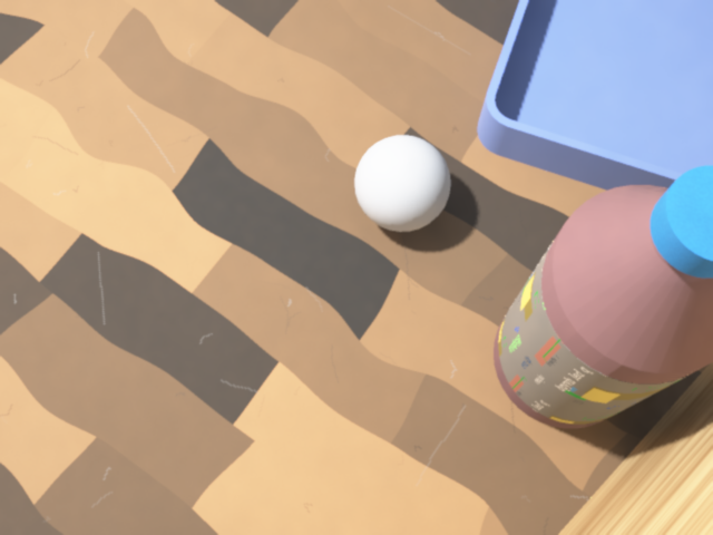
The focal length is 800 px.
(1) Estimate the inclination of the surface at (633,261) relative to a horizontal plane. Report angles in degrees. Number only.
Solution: 59
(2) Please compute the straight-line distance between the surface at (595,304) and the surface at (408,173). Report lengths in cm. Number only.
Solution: 13.5
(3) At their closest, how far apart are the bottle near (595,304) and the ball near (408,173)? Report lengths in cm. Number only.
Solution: 5.6
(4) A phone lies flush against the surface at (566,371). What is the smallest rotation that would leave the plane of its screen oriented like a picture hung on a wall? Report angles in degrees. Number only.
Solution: 0
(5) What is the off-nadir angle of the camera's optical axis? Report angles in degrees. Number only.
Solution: 20
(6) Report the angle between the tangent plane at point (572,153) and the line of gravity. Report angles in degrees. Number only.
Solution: 1
